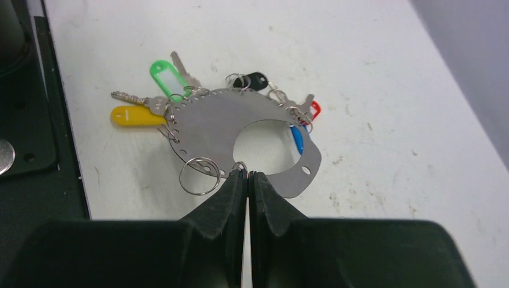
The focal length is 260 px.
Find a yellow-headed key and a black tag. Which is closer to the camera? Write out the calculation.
Yellow-headed key: pixel (128, 115), depth: about 21.6 cm
Black tag: pixel (257, 77), depth: about 29.3 cm
Depths: 21.6 < 29.3
Answer: yellow-headed key
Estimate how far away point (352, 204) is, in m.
0.301
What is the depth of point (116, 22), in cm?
25.0
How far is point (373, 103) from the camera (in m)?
0.394
